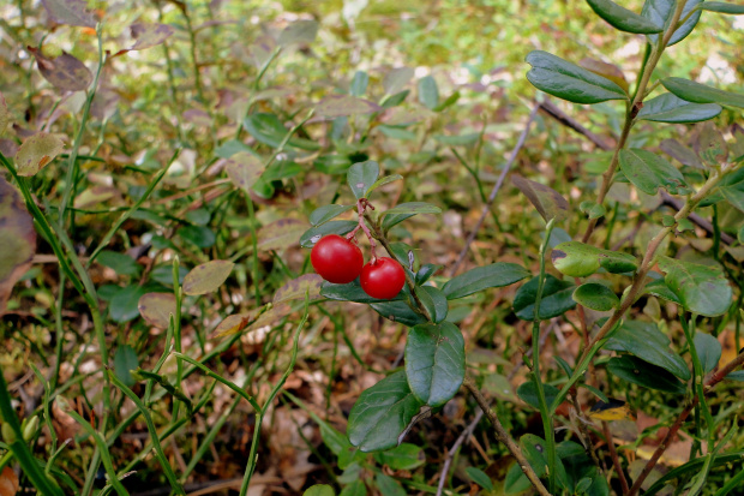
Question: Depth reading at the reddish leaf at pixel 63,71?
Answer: 6.0 inches

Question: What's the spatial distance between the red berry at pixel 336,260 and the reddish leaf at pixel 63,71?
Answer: 4.1 inches

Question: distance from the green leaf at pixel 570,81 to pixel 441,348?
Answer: 2.1 inches

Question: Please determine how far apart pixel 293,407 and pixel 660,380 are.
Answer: 4.6 inches

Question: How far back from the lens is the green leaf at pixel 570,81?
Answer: 4.2 inches

